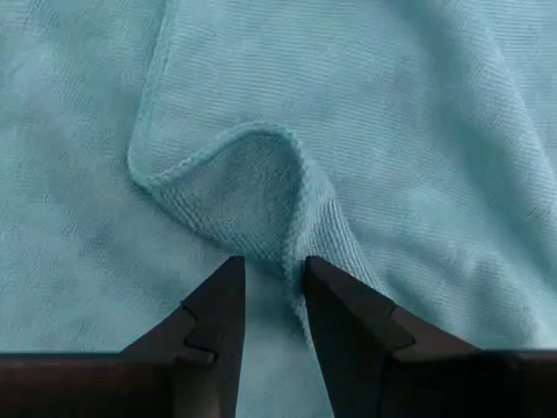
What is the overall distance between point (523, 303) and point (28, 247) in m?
0.151

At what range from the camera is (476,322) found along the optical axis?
0.122 metres

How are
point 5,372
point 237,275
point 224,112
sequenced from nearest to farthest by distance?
point 5,372 → point 237,275 → point 224,112

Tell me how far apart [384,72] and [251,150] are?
0.162 feet

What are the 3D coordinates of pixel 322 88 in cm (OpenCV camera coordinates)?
(1.3, -3.6, 11.5)

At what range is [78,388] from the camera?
32 millimetres

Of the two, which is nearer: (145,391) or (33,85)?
(145,391)

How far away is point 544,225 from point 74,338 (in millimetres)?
148

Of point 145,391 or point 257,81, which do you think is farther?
point 257,81

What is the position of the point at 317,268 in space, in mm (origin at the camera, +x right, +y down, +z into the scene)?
(10, 15, 97)

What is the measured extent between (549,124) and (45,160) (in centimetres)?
16.0

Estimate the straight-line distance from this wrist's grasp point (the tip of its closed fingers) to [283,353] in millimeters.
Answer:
26

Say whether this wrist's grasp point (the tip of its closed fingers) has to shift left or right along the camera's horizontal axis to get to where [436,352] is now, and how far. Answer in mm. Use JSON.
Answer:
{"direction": "right", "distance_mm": 24}

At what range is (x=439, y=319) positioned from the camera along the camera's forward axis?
4.75 inches

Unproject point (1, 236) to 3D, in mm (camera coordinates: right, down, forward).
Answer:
(-81, 8, 101)

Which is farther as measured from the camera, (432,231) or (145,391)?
(432,231)

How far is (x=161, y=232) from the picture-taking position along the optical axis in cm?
10.9

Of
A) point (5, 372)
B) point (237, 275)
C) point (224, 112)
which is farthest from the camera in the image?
point (224, 112)

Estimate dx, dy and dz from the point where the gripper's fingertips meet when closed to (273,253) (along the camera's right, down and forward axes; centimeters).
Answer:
(-0.2, -0.6, 0.1)

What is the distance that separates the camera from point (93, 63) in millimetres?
105

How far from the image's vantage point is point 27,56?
0.331 feet

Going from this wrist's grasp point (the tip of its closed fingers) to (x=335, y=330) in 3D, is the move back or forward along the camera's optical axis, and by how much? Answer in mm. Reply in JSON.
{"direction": "back", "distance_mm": 28}

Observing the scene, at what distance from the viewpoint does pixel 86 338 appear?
0.106 metres

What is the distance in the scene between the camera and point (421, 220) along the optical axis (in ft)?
0.390

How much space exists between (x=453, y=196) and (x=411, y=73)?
0.134ft

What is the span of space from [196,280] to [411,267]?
0.066m

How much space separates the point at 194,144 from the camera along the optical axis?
108 mm
